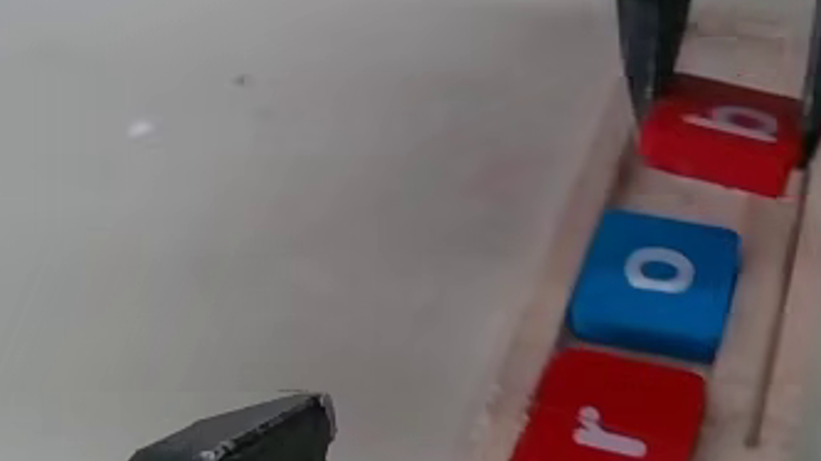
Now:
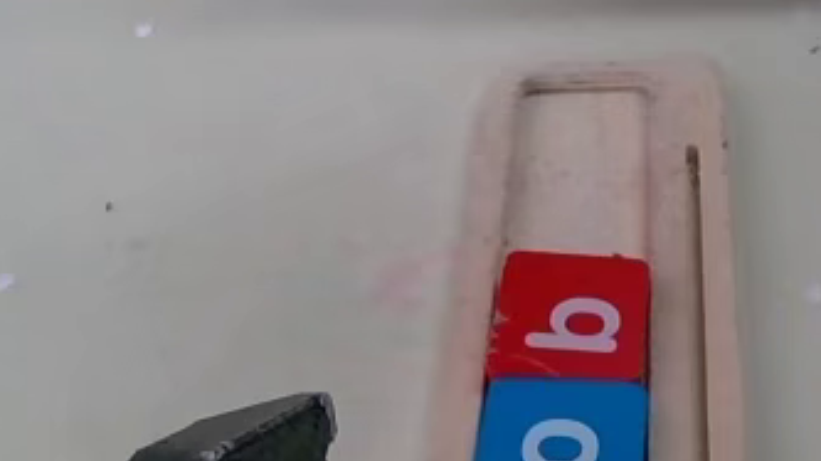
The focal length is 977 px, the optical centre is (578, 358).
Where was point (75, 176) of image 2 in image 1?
[223, 40]
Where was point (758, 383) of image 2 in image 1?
[820, 305]
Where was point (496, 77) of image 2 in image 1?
hidden
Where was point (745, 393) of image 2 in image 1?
[807, 312]
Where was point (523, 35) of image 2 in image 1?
out of view
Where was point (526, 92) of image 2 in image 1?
hidden
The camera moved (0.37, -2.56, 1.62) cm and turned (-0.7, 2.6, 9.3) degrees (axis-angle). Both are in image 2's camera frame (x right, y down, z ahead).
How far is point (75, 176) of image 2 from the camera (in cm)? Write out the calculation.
Same point in image 1: (223, 40)
Lens distortion: small
Corrected for the turn = (223, 40) rotated by (0.7, -2.6, -9.3) degrees = (121, 87)
Disparity in y = 87 - 176 = -89 px
Pixels from centre = 87 - 358 = -271 px
Depth = (focal length * move down - pixels from centre * move ahead) / disparity = (977 * (-2.56) - (-271) * 1.62) / (-89) = (-2501.12 - (-439.02)) / (-89) = -2062.1 / (-89) = 23.2 cm
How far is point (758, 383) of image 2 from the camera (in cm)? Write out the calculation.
Same point in image 1: (820, 305)
Lens distortion: small
Corrected for the turn = (820, 305) rotated by (0.7, -2.6, -9.3) degrees = (761, 259)
Disparity in y = 259 - 383 = -124 px
Pixels from centre = 259 - 358 = -99 px
Depth = (focal length * move down - pixels from centre * move ahead) / disparity = (977 * (-2.56) - (-99) * 1.62) / (-124) = (-2501.12 - (-160.38)) / (-124) = -2340.74 / (-124) = 18.9 cm
